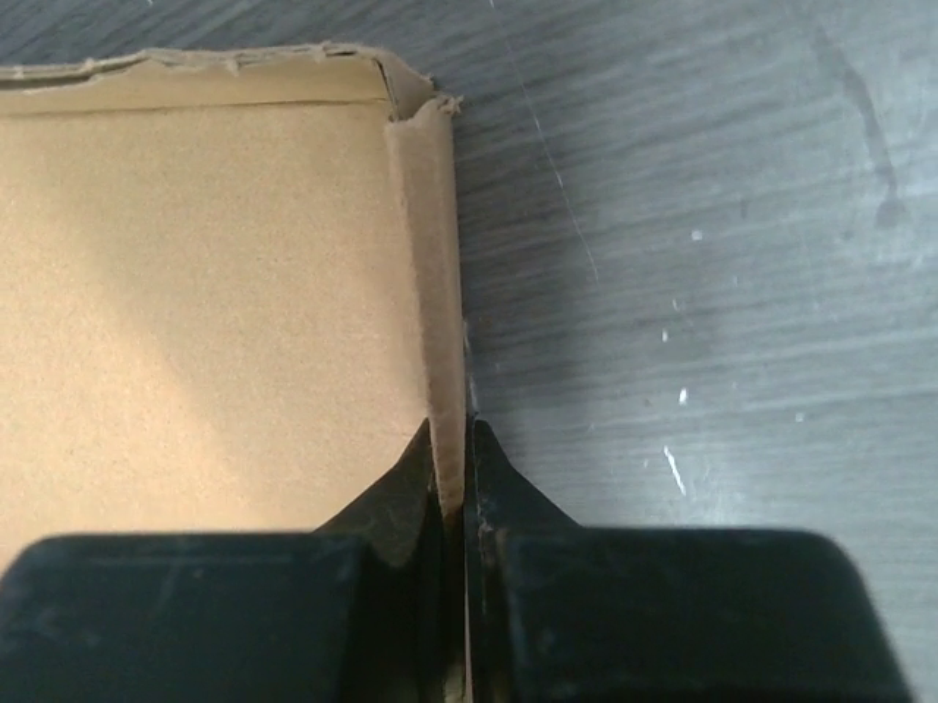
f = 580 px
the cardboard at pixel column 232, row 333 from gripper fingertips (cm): 6.5
